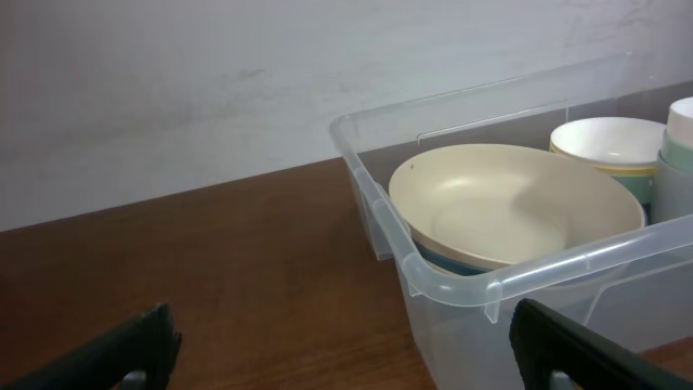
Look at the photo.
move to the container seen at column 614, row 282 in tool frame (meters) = right 0.137, down 0.046 and forward 0.070
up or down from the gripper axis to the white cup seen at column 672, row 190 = down
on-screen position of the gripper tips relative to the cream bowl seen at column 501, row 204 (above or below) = below
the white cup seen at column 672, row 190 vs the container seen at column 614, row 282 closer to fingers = container
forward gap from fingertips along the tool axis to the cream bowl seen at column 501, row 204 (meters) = 0.263
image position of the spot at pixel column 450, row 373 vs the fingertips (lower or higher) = lower
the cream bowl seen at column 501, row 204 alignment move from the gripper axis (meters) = right 0.165 and down 0.101
